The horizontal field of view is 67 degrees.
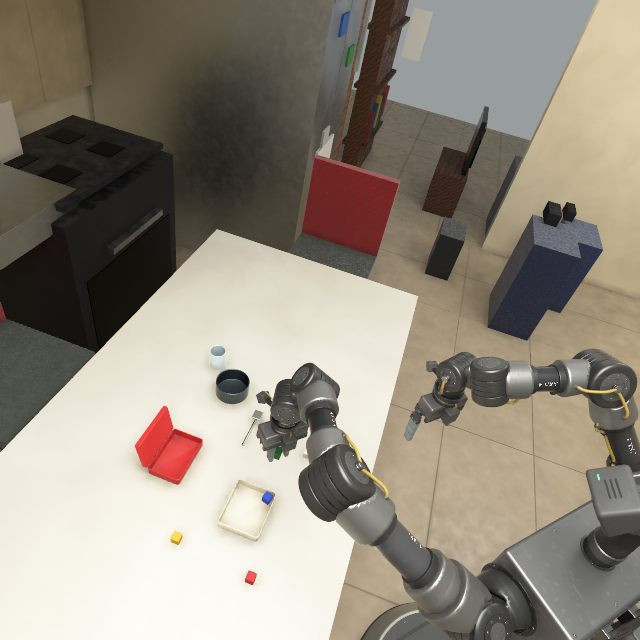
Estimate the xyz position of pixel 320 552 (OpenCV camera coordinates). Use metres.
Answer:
(0.001, 0.634, 1.328)

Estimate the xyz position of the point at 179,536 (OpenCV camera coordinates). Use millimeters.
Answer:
(-367, 565, 1271)

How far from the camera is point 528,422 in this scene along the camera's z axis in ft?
9.19

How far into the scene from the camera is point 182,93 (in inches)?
107.94

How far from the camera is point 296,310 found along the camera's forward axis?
203.8 cm

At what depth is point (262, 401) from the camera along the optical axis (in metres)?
1.14

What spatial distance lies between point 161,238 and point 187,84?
0.88 meters

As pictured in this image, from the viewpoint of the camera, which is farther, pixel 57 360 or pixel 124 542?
pixel 57 360

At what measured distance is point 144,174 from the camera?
2266 mm

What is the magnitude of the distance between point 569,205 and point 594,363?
299.3 centimetres

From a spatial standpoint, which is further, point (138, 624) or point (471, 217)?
point (471, 217)

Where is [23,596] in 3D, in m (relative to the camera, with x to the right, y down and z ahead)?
(-0.691, 0.645, 1.135)

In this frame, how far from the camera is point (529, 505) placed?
7.881 ft

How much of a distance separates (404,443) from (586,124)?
101.16 inches

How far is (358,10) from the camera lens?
107.93 inches

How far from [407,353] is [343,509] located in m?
2.31

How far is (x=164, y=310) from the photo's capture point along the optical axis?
6.241 feet

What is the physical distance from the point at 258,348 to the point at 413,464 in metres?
1.12

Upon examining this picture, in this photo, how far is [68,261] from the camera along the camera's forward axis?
1.97m

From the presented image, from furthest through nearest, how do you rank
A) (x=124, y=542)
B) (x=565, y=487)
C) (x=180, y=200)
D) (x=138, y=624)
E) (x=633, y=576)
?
(x=180, y=200)
(x=565, y=487)
(x=124, y=542)
(x=138, y=624)
(x=633, y=576)

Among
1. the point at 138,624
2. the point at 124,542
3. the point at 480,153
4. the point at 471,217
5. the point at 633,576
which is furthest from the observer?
the point at 480,153

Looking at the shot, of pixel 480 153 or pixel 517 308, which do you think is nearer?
pixel 517 308

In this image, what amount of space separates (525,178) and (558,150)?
0.939 feet
